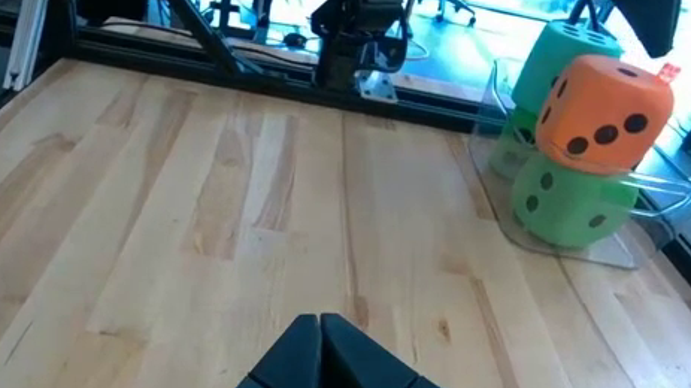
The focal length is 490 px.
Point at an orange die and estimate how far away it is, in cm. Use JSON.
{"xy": [608, 105], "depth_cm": 40.6}
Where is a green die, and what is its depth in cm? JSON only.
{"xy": [572, 203], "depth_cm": 45.8}
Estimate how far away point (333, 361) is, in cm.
8.5
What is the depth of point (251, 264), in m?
0.40
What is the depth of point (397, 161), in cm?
57.0
